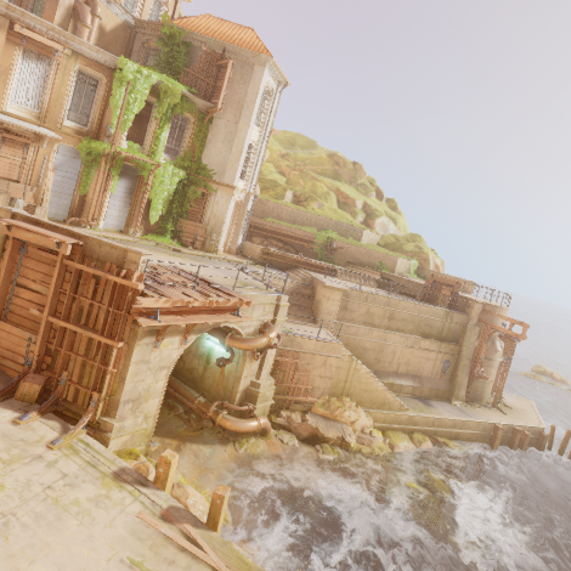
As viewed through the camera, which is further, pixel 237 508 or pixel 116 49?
pixel 116 49

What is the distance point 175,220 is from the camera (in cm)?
2469

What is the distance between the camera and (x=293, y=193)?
34823mm

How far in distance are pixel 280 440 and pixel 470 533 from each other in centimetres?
880

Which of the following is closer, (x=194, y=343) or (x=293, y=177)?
(x=194, y=343)

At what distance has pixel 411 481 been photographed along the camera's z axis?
64.0ft

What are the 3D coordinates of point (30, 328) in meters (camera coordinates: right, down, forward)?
(-8.18, 1.30, 13.43)

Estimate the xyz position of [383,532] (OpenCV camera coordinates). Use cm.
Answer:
(388, 950, 1599)

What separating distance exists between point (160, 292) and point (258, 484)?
8890 millimetres

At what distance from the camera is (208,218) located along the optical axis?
2489 cm

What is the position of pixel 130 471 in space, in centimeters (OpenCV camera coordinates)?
(-429, 514, 1188)

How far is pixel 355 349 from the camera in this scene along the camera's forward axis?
78.3 ft

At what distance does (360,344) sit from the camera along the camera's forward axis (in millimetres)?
23897

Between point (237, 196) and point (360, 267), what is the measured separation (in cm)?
1089

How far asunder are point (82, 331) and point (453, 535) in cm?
1637

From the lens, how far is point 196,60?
23388 millimetres

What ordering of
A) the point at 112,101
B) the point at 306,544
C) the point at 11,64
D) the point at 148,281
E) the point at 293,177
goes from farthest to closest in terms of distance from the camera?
the point at 293,177 > the point at 112,101 > the point at 11,64 > the point at 306,544 > the point at 148,281

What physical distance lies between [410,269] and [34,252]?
27348 millimetres

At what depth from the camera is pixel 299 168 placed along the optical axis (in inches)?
1579

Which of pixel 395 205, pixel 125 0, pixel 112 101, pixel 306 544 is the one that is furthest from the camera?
pixel 395 205

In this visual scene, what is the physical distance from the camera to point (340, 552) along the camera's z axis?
48.3 feet

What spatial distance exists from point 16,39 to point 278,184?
2141 centimetres

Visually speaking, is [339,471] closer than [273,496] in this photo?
No
